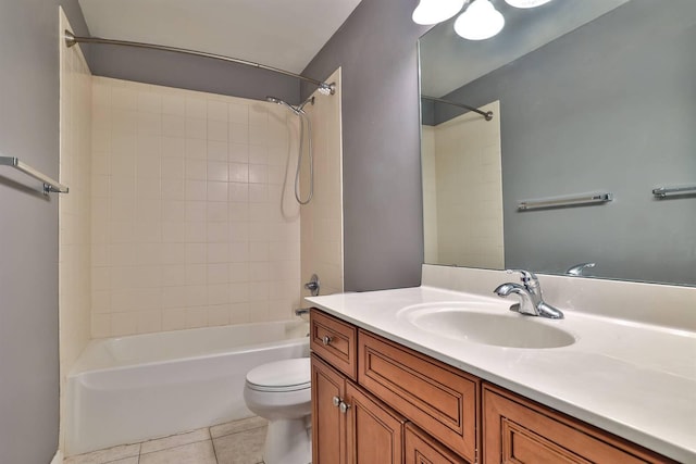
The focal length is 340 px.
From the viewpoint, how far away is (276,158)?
2.89 meters

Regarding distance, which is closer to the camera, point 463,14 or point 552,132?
point 552,132

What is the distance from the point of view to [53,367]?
1513mm

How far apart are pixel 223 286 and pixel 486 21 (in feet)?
7.81

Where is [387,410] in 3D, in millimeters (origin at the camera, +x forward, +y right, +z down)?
(843, 97, 437)

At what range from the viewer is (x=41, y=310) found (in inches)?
54.6

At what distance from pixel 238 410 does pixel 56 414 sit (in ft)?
2.75

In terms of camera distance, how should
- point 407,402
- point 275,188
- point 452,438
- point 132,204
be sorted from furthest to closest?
point 275,188
point 132,204
point 407,402
point 452,438

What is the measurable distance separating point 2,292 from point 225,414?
4.22 feet

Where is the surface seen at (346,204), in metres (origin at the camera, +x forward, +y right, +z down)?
(2.18, -0.01, -0.17)

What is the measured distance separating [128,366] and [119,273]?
34.3 inches

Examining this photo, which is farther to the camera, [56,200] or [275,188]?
[275,188]

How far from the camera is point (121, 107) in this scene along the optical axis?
94.8 inches

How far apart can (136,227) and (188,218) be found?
0.34 m

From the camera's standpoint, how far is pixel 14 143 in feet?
3.82

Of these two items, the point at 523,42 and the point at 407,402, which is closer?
the point at 407,402

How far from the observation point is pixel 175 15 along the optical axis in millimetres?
2123

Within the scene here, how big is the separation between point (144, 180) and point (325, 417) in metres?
2.16

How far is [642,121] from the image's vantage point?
2.90 ft

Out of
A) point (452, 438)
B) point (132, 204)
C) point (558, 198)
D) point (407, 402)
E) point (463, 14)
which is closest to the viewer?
point (452, 438)

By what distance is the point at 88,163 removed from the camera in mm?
2250

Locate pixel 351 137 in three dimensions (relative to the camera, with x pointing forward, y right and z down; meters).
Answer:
(2.11, 0.02, -0.58)

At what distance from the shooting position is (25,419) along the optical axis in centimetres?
121
